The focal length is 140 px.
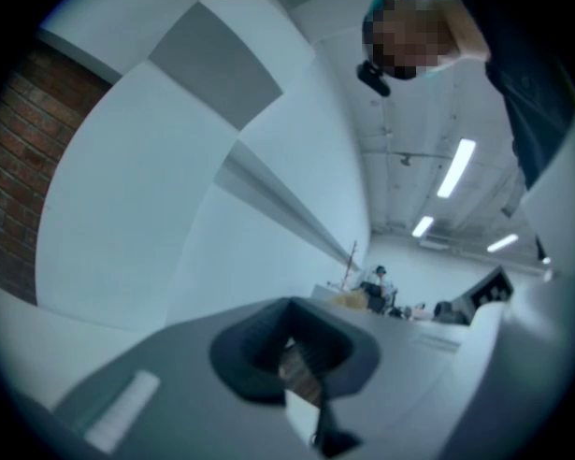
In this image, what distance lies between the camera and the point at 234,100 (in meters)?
0.317

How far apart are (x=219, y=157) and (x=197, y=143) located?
0.077 metres

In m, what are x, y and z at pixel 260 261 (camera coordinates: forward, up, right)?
(0.830, -0.189, -0.163)

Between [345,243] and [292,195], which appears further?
[345,243]

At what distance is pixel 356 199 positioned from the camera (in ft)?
6.409

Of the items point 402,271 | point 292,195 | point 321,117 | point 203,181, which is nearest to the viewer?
point 203,181

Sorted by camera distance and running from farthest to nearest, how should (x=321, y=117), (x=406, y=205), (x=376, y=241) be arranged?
(x=376, y=241)
(x=406, y=205)
(x=321, y=117)

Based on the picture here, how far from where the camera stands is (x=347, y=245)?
1.866 meters

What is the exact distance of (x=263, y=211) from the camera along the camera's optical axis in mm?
787

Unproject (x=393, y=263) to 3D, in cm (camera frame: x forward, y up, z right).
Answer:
(404.3, -113.3, 355.7)

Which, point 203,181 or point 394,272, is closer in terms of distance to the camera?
point 203,181

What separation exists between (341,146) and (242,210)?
1.190m

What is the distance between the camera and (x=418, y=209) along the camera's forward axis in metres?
2.822

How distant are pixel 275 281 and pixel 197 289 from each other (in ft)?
1.789

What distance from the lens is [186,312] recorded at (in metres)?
0.503

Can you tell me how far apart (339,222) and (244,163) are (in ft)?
3.787

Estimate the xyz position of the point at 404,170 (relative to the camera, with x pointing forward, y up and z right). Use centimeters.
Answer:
(207.8, 111.3, 219.9)

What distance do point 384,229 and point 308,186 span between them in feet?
15.241

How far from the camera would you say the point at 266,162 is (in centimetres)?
55.3

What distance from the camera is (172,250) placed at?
32.2 cm

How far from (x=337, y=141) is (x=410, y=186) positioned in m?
2.477

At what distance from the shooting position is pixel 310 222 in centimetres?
118.0

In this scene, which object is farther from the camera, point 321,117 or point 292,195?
point 321,117
